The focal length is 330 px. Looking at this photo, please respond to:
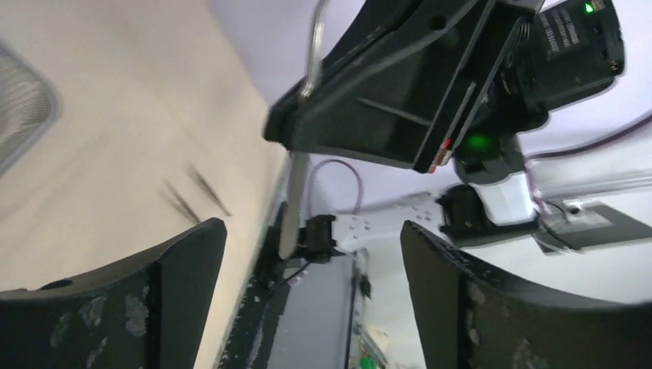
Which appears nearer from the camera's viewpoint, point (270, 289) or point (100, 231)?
point (100, 231)

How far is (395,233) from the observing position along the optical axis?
60.8 cm

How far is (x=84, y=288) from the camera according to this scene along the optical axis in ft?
0.230

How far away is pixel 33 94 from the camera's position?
28.8 centimetres

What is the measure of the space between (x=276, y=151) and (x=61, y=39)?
1.416ft

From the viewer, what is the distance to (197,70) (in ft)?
1.819

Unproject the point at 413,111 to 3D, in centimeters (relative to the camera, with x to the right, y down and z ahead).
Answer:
(4.2, -3.5, 15.7)

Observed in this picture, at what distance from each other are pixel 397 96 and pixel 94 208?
1.205 ft

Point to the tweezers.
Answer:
(296, 201)

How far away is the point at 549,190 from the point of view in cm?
77.0

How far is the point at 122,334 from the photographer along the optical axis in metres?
0.075

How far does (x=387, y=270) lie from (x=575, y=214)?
96.9cm

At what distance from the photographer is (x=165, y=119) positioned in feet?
1.567

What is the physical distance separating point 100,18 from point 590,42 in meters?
0.502

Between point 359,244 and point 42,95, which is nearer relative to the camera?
point 42,95

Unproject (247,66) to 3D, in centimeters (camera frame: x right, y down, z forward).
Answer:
(-16.4, -25.3, 69.7)

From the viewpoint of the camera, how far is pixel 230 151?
0.599m
